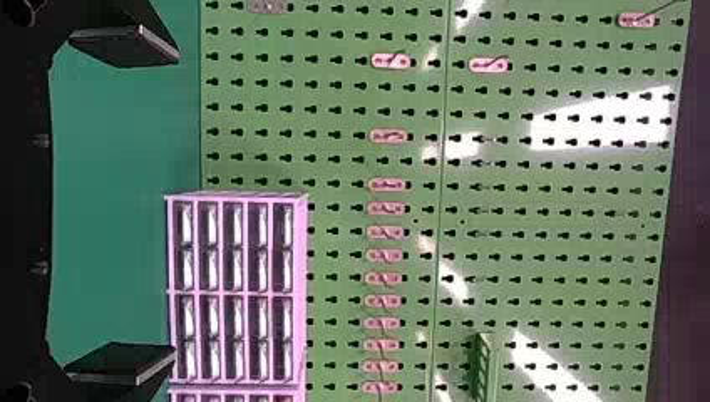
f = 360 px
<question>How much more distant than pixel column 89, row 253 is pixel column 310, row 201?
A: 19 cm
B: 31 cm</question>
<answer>B</answer>
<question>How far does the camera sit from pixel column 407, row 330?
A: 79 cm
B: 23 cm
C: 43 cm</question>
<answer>A</answer>
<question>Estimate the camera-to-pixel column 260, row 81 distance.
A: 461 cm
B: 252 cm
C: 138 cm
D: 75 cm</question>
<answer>D</answer>
